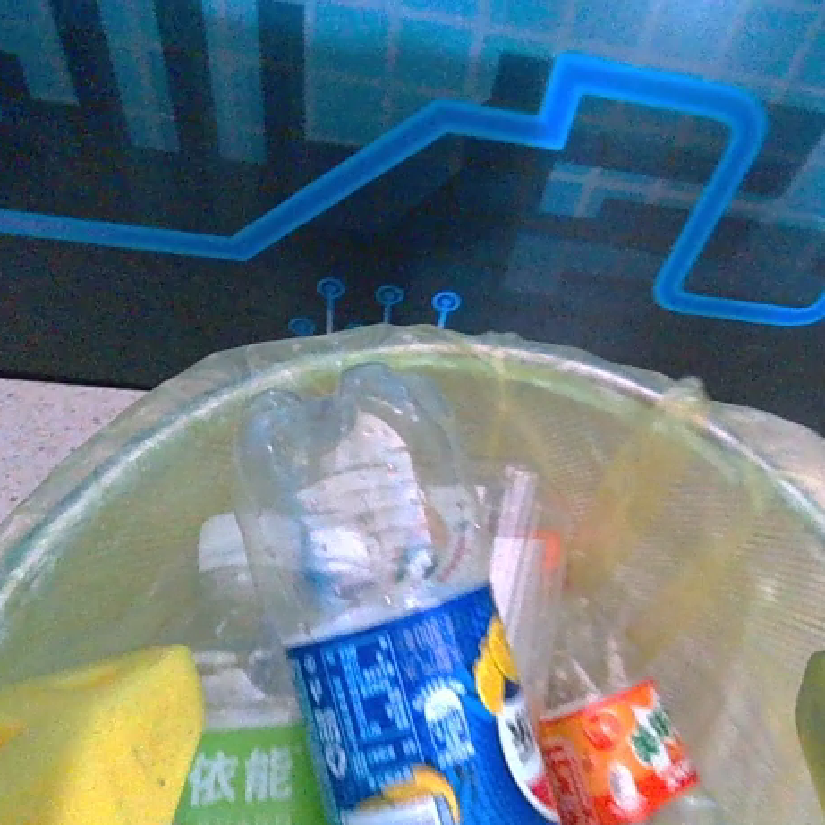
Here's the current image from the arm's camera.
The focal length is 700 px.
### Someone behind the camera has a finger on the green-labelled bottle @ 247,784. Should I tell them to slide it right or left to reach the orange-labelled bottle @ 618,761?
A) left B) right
B

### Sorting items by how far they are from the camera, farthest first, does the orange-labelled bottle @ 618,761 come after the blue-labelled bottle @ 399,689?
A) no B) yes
A

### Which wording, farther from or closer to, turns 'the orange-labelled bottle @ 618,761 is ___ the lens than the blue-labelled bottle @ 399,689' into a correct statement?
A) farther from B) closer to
A

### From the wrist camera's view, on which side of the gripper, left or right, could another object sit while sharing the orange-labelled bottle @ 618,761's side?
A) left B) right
B

